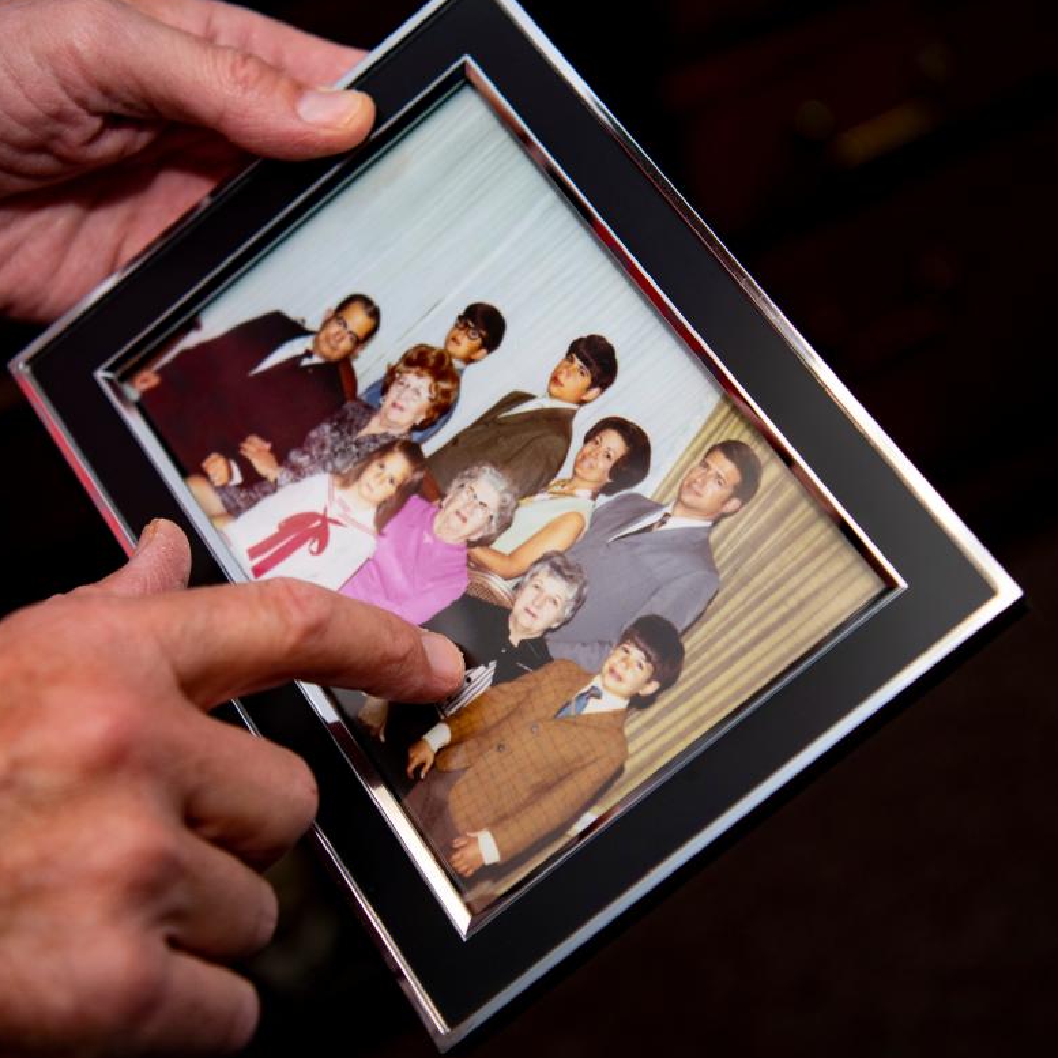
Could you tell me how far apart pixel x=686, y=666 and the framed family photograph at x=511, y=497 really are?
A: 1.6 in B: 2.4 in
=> B
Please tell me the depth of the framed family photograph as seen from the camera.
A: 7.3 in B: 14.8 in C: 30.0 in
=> B
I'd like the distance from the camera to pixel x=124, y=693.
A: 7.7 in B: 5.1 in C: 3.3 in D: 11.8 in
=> D
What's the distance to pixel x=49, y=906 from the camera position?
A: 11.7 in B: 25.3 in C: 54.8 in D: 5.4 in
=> A
